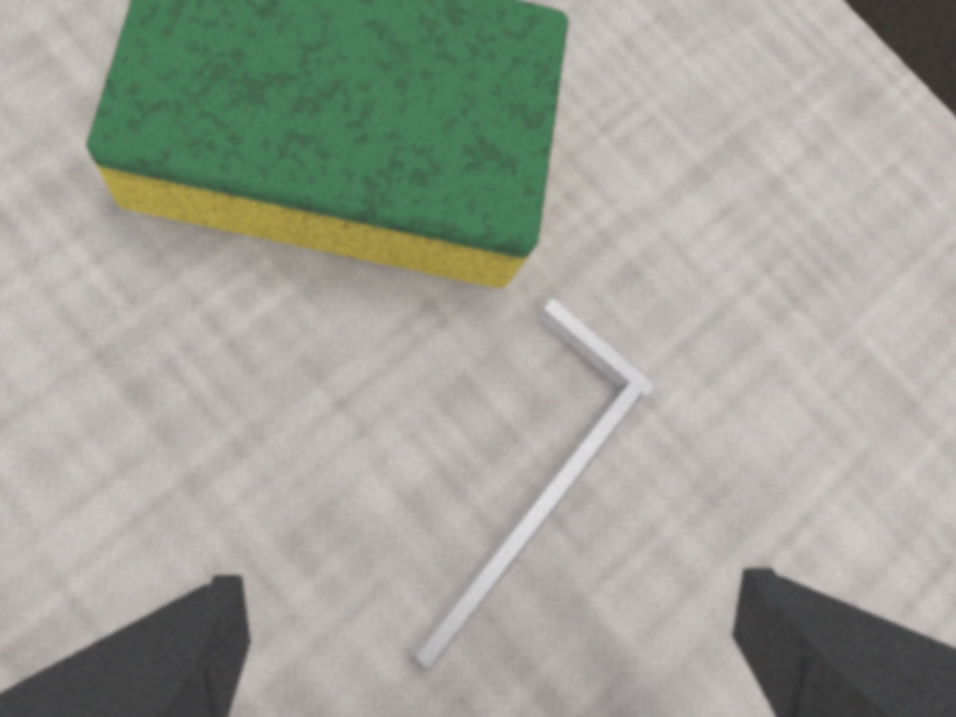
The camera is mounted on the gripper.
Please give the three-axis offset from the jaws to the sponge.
left 31 mm, up 78 mm, forward 62 mm
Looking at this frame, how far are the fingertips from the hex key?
approx. 42 mm
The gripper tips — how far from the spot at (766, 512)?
approx. 85 mm
